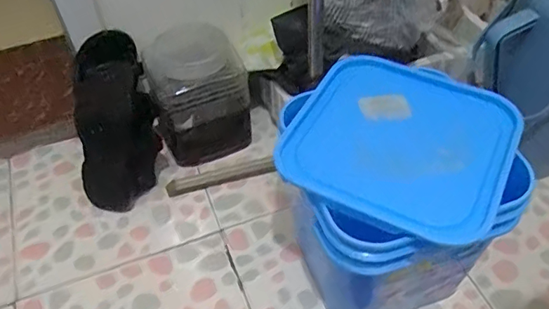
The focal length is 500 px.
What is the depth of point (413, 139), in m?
0.551
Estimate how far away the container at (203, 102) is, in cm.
85.8
